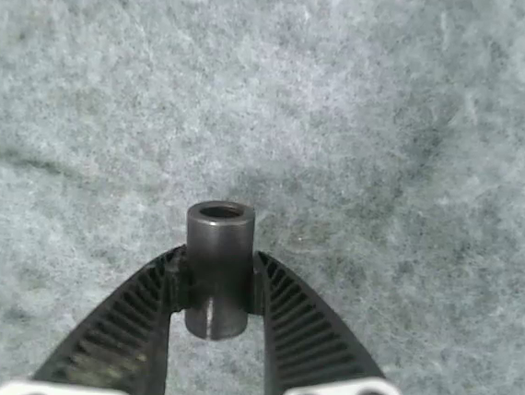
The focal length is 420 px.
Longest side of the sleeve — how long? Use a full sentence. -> Based on the photo, the length of the sleeve is estimated at 4.0cm.
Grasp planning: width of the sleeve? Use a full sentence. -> From the image, the width of the sleeve is estimated at 1.8cm.
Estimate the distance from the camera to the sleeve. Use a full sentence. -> The range from the camera to the sleeve is 11.6cm.
